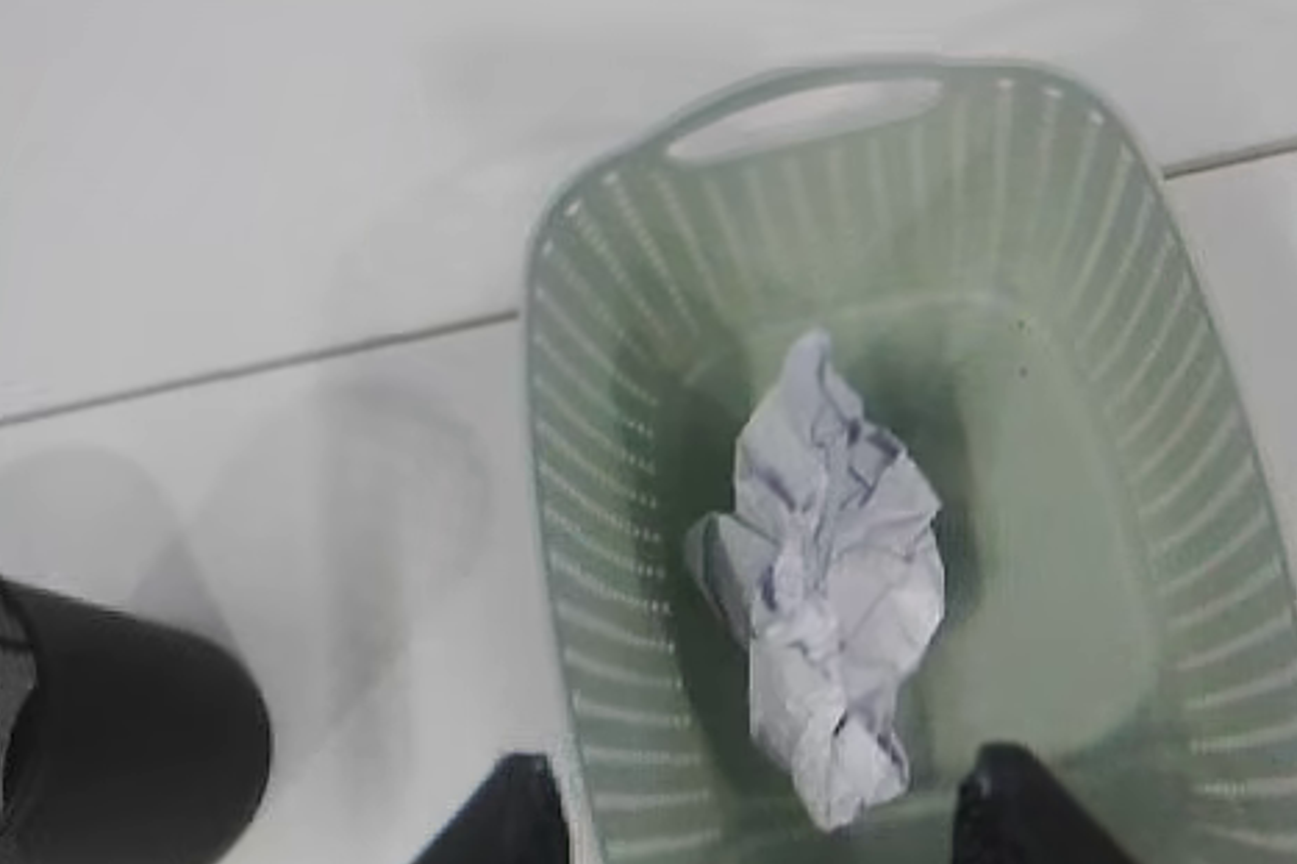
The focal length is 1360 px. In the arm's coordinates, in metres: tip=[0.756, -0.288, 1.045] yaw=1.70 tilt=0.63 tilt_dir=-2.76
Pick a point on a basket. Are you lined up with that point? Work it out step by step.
Basket: pixel (965, 220)
Going straight down, the gripper lands at: (891, 765)
Gap right in the picture ≈ 0.023 m
Gap up in the picture ≈ 0.144 m
Picture right, in the arm's axes = (cos(yaw), sin(yaw)) = (cos(1.70), sin(1.70)) = (-0.129, 0.992)
Picture up, in the arm's axes = (-sin(yaw), cos(yaw)) = (-0.992, -0.129)
Move = gap right * picture right + gap up * picture up = 0.023 * (-0.129, 0.992) + 0.144 * (-0.992, -0.129) = (-0.146, 0.004) m
New position = tip + move = (0.756, -0.288) + (-0.146, 0.004) = (0.610, -0.284) m
Distance to move = sqrt((-0.146)^2 + 0.004^2) = 0.146 m
Lined up (within 0.02 m)? 0.146 >= 0.02, so no
